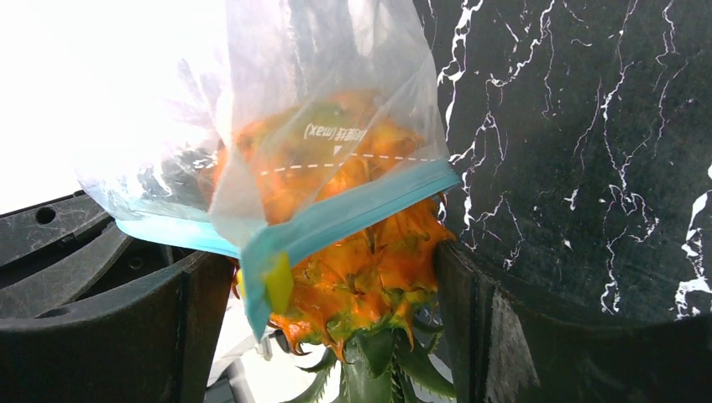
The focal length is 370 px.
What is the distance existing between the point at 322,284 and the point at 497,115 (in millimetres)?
229

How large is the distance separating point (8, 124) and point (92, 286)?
490 millimetres

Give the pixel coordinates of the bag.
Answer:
[319, 101]

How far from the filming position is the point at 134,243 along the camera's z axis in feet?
0.606

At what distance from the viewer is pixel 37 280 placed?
0.525ft

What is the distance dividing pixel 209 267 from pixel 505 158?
0.818 feet

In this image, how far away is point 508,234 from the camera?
31.1 cm

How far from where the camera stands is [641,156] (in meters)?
0.211

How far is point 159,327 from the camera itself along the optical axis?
87mm

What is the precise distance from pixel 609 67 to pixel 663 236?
10.5 centimetres

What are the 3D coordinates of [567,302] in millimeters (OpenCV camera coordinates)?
(47, 22, 81)

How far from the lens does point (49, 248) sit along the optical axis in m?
0.166

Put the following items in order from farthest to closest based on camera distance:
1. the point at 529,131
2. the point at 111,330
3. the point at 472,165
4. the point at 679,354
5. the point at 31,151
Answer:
the point at 31,151
the point at 472,165
the point at 529,131
the point at 111,330
the point at 679,354

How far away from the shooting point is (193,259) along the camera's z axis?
0.116 metres

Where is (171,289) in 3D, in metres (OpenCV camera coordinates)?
(-0.048, 0.022, 0.094)

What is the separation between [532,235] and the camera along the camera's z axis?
29.0 centimetres

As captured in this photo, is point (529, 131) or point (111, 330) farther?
point (529, 131)

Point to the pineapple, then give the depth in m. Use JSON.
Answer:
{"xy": [353, 277], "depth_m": 0.125}

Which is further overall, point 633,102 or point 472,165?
point 472,165
